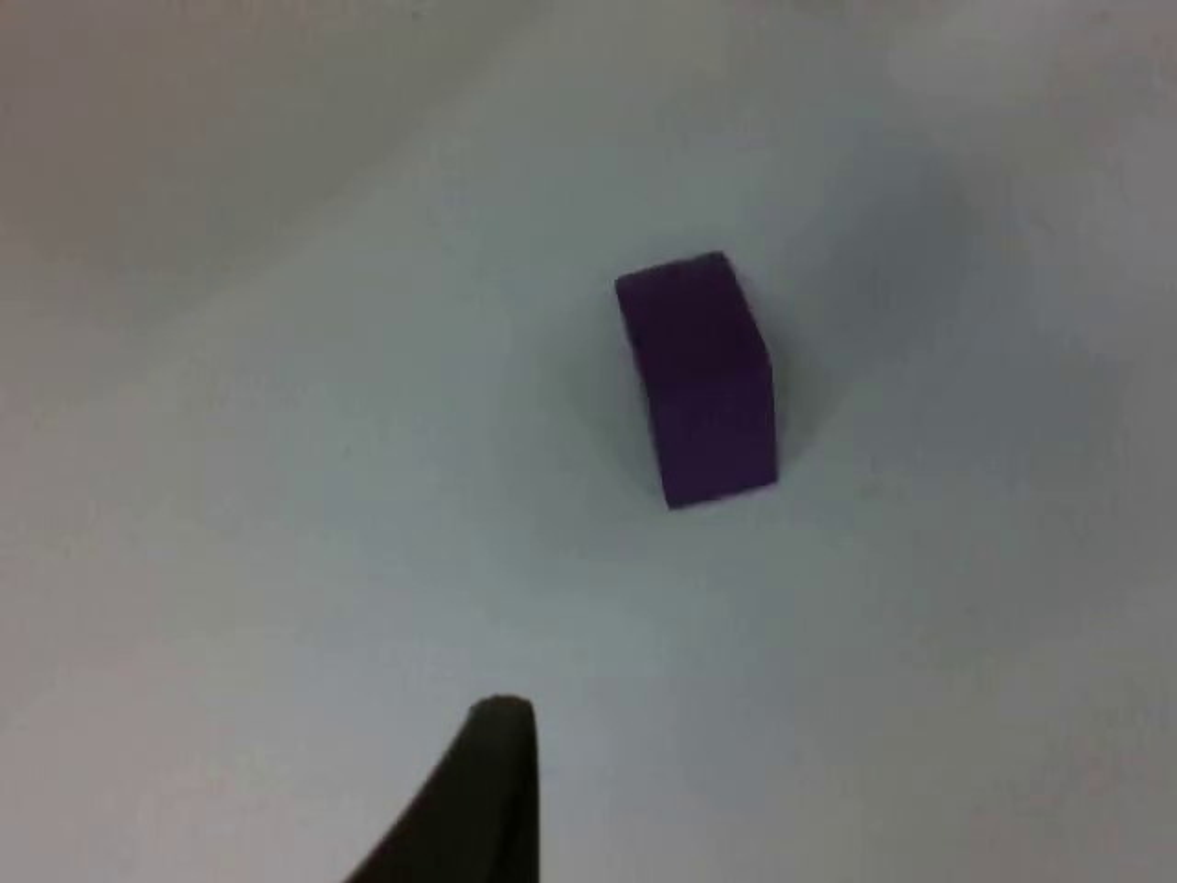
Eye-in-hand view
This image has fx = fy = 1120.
Looking at the block, how wide is it? -> 2.8 cm, roughly.
The length of the block is what? -> close to 6.1 cm
